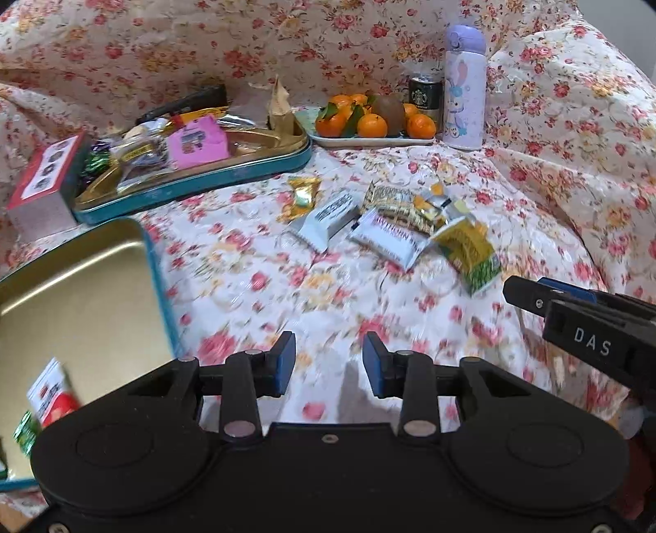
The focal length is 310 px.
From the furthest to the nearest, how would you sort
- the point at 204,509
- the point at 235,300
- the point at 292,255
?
the point at 292,255
the point at 235,300
the point at 204,509

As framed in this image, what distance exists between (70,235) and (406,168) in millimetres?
420

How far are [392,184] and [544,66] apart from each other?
30.5 cm

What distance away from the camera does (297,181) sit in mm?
298

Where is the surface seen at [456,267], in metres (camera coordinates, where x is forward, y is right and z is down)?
(0.254, 0.110, 0.001)

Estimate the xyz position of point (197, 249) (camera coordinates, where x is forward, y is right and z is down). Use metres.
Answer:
(0.258, -0.121, -0.015)

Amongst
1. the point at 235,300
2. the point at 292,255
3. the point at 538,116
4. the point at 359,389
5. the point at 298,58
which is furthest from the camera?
the point at 298,58

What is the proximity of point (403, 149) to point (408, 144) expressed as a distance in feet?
0.054

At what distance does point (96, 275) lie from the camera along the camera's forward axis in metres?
0.229

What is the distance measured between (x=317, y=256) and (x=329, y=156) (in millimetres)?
156

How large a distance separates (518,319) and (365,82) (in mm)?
419

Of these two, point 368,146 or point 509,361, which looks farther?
point 368,146

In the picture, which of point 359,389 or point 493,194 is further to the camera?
point 493,194

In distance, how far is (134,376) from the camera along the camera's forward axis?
17.7 cm

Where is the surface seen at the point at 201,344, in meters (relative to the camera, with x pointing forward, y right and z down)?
(0.200, -0.093, 0.055)

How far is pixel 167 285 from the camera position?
231mm

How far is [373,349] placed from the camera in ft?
0.376

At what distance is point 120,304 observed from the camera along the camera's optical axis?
0.701 feet

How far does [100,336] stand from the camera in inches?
7.59

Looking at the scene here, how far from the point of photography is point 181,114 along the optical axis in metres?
0.338

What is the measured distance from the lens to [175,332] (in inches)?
7.47

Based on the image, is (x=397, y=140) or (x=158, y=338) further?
(x=397, y=140)

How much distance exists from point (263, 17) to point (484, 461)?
46.8cm
